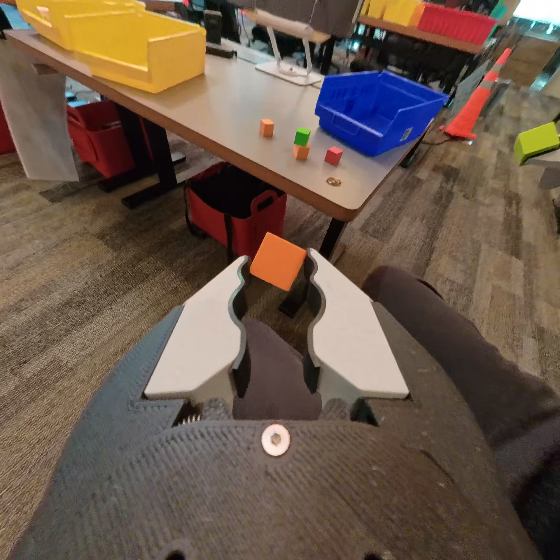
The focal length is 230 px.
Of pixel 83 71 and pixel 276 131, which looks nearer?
pixel 276 131

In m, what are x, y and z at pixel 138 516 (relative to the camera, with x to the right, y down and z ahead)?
(-0.024, 0.040, 0.040)

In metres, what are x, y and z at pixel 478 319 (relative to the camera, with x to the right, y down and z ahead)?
(0.981, 0.194, 1.163)

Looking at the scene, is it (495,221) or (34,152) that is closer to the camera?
(34,152)

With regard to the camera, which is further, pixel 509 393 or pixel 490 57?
pixel 490 57

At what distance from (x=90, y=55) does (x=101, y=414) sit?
87.4 cm

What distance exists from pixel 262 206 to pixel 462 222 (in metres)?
1.490

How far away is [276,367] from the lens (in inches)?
11.36

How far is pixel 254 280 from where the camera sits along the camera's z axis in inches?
43.89

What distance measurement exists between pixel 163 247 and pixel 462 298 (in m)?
1.551

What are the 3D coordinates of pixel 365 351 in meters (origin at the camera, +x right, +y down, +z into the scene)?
(0.027, 0.023, 0.075)

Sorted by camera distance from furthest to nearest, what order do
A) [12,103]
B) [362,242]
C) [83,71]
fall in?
[362,242] → [12,103] → [83,71]

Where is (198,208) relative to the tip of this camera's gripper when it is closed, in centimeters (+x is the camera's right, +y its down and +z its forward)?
(-37.6, -31.4, 93.0)

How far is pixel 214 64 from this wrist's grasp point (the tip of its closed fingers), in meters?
1.050

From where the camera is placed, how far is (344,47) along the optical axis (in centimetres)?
416.9

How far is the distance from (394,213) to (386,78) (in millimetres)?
1028

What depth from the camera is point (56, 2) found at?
0.621m

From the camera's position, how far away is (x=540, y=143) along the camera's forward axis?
0.786ft

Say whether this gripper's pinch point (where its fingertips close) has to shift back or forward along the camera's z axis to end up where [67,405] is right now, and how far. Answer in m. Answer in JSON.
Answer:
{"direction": "forward", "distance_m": 0.578}

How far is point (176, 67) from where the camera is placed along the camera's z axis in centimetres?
63.7

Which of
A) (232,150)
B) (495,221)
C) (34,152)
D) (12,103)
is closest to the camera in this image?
(232,150)

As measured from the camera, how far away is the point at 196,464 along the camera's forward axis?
46 millimetres

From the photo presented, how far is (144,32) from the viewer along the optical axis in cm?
72.5

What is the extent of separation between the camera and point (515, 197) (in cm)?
200.1

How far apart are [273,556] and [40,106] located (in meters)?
1.489

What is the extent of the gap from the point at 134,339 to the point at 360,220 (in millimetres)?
1373

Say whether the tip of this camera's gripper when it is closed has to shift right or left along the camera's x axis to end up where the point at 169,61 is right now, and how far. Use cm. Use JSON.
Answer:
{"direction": "left", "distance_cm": 28.6}
